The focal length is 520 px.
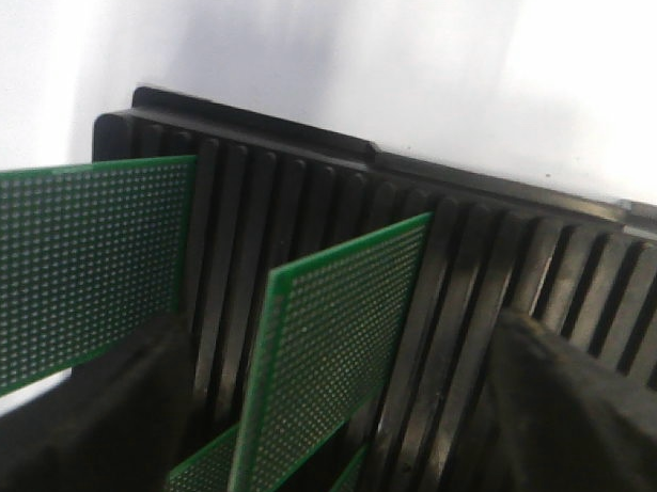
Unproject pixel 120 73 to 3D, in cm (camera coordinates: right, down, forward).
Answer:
(-7.9, -6.5, 19.8)

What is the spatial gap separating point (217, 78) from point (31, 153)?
84 millimetres

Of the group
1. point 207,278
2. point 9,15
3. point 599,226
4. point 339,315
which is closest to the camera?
point 339,315

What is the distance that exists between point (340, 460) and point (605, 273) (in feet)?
0.34

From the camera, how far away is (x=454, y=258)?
0.514 feet

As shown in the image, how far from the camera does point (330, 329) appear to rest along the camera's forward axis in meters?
0.12

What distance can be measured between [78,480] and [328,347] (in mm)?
61

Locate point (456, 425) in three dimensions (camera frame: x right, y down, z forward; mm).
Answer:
(41, 57, 170)

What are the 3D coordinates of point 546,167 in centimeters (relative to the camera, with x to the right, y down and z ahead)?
(7.4, -2.7, 17.6)

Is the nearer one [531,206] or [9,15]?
[531,206]

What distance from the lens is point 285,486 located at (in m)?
0.19

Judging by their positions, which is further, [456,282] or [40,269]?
[456,282]

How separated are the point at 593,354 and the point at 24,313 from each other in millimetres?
156

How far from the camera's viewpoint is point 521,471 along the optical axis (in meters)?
0.10

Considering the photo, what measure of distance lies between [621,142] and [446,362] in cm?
9.2

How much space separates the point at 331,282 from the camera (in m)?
0.11

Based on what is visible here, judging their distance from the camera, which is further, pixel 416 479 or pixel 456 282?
pixel 416 479

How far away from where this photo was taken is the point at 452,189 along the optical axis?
0.517 feet

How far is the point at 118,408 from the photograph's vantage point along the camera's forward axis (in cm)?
8.2

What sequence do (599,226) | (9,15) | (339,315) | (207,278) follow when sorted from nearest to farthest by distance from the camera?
(339,315)
(599,226)
(207,278)
(9,15)

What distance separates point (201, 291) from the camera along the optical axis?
0.584ft

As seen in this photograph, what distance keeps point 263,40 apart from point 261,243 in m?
0.07

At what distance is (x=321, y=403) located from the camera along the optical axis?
13.1 centimetres
